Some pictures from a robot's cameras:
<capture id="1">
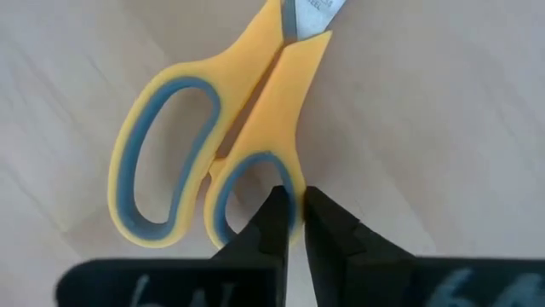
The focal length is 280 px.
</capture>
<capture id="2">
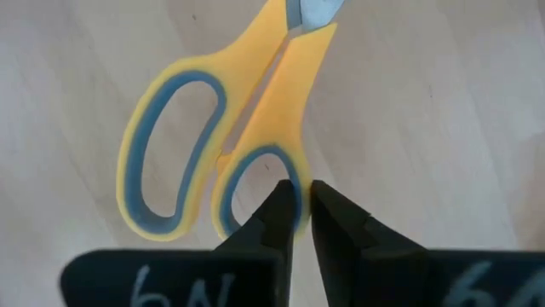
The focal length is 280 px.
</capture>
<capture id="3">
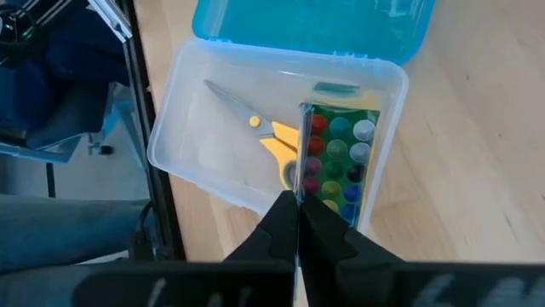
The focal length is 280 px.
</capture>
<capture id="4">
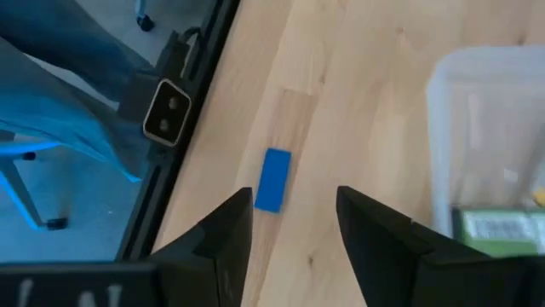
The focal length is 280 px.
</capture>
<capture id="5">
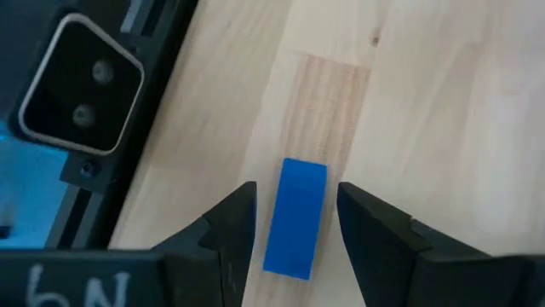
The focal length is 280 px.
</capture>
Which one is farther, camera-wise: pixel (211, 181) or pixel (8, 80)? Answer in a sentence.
As for pixel (211, 181) and pixel (8, 80), the farther away is pixel (211, 181).

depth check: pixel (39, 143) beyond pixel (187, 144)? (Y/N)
N

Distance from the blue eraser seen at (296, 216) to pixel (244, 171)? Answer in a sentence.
A string stretched from pixel (244, 171) to the blue eraser seen at (296, 216) would measure 3.2 cm.

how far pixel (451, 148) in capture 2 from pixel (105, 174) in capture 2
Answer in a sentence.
Measured in 3D, the distance from pixel (451, 148) in capture 2 to pixel (105, 174) in capture 2 is 20.7 cm.

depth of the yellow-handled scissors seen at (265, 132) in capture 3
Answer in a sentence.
The distance from the camera to the yellow-handled scissors seen at (265, 132) in capture 3 is 26.5 cm.

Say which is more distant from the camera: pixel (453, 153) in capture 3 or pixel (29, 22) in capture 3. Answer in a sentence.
Comparing how far pixel (453, 153) in capture 3 and pixel (29, 22) in capture 3 are from the camera, the farther is pixel (29, 22) in capture 3.

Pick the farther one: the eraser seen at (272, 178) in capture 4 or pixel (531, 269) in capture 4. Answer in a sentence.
Of the eraser seen at (272, 178) in capture 4 and pixel (531, 269) in capture 4, the one farther from the camera is the eraser seen at (272, 178) in capture 4.

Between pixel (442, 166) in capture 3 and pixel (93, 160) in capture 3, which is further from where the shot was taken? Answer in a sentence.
Between pixel (442, 166) in capture 3 and pixel (93, 160) in capture 3, the one that lies farther from the camera is pixel (93, 160) in capture 3.

